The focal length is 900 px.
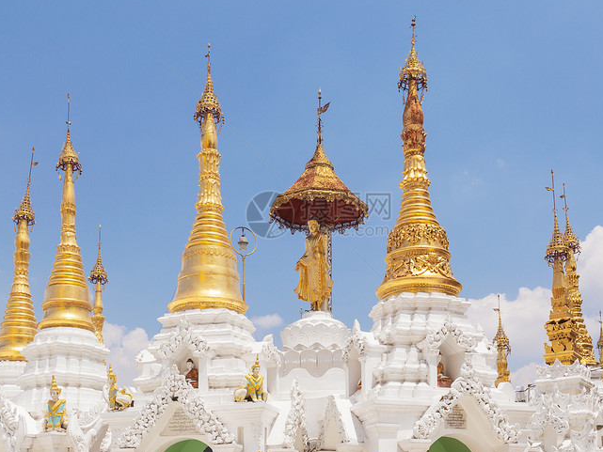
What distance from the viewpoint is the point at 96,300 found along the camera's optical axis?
37710 millimetres

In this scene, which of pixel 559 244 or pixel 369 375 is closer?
pixel 369 375

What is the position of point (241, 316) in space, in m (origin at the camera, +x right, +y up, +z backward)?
(-1.68, -2.52, -25.24)

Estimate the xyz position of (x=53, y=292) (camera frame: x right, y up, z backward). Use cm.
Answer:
(-805, -216, -2944)

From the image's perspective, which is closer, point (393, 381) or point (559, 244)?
point (393, 381)

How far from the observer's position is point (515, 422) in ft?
76.2

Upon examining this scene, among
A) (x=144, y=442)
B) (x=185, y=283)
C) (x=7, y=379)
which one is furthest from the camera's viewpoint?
(x=7, y=379)

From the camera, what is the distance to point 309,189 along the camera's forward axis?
27.4 metres

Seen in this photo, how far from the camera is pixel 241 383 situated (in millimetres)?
23035

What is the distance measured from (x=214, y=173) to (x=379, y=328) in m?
7.45

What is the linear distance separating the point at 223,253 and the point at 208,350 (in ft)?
13.3

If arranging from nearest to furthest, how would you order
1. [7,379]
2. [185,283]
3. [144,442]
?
[144,442] < [185,283] < [7,379]

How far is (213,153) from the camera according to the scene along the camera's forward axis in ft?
90.8

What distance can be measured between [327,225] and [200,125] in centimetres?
517

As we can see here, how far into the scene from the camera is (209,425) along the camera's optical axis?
21.3m

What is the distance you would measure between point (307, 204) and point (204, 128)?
404 centimetres

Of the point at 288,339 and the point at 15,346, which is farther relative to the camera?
the point at 15,346

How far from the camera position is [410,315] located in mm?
23275

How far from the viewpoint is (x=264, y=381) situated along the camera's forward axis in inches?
917

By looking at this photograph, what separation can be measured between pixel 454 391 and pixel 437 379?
51.9 inches

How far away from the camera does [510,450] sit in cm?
2131

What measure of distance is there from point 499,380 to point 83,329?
1635 centimetres

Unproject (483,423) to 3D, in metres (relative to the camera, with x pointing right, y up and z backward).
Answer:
(4.32, -4.68, -21.32)
